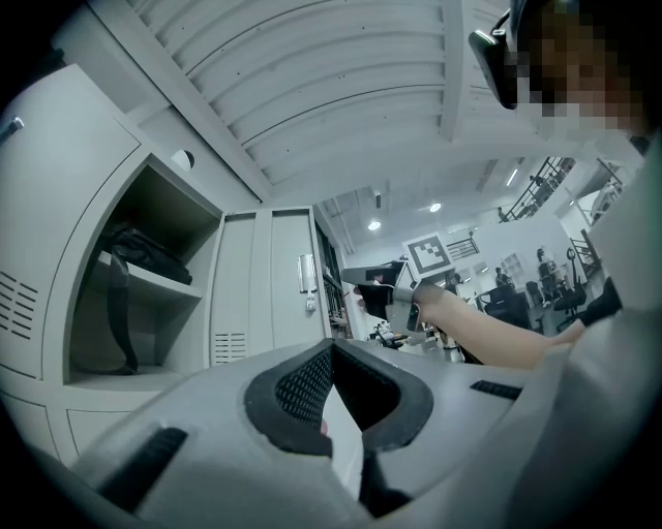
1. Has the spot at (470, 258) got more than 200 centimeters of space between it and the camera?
Yes
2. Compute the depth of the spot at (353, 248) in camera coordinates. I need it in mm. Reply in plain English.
The spot at (353, 248) appears at a camera distance of 5869 millimeters.
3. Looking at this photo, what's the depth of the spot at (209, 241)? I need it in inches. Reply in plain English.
The z-distance from the camera to the spot at (209, 241) is 15.2 inches.
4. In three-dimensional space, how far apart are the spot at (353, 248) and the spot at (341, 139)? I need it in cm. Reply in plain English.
The vector from the spot at (353, 248) to the spot at (341, 139) has a length of 481.2 centimeters.
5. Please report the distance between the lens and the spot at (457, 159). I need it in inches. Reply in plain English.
The z-distance from the camera to the spot at (457, 159) is 45.9 inches.
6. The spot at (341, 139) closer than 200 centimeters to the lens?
Yes
